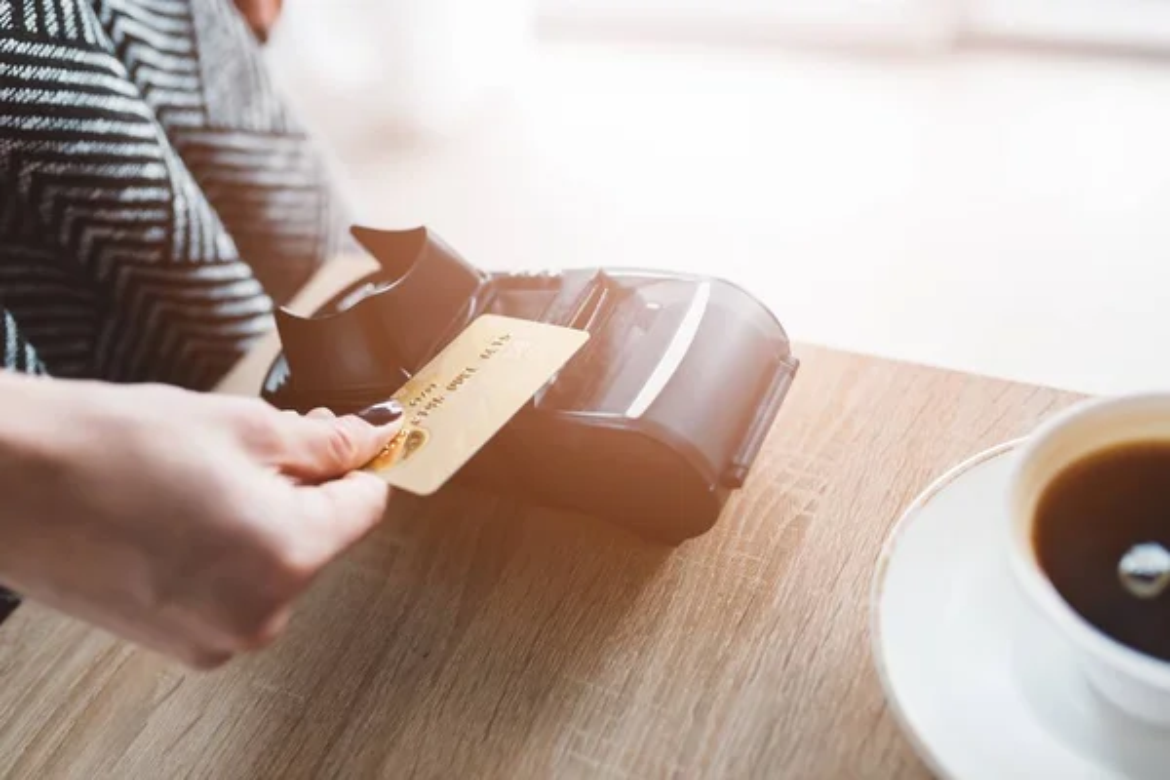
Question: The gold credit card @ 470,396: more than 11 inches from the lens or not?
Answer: Yes

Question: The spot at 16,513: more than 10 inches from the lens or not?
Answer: Yes

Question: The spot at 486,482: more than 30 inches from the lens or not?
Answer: No

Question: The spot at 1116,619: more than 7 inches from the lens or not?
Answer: Yes

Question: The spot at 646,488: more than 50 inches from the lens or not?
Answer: No

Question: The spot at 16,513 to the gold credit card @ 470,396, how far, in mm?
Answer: 151

